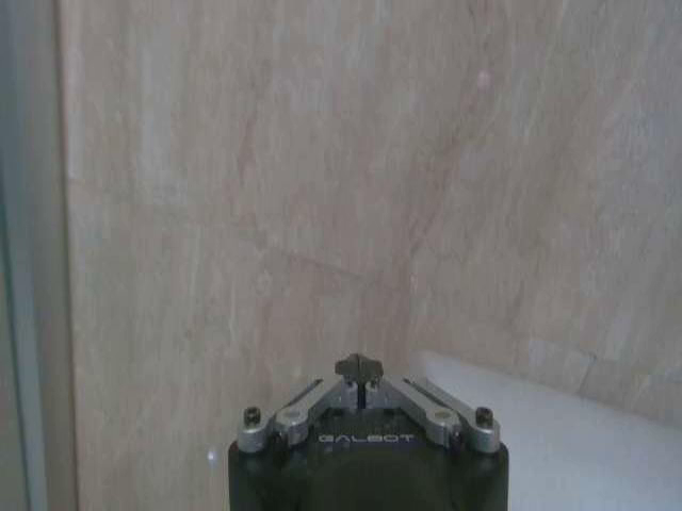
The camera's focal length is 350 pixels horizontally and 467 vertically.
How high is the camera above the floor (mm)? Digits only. 343
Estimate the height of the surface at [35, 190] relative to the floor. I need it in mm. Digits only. 15
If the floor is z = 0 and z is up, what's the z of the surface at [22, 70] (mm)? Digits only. 22
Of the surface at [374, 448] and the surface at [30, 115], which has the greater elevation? surface at [374, 448]
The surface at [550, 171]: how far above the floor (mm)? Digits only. 0
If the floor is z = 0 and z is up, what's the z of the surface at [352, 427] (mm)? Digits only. 227
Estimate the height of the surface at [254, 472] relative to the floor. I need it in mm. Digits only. 248
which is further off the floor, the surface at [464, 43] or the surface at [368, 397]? surface at [368, 397]
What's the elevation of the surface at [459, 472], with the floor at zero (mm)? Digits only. 250
